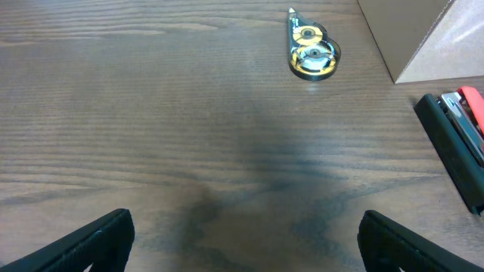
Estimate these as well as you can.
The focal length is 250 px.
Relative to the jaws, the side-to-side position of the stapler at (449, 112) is 15.4 cm to the right.
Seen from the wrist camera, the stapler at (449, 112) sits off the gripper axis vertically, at 0.8 cm up.
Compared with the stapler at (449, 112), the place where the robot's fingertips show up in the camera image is lower.
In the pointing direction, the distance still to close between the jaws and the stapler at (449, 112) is 10.0 cm.
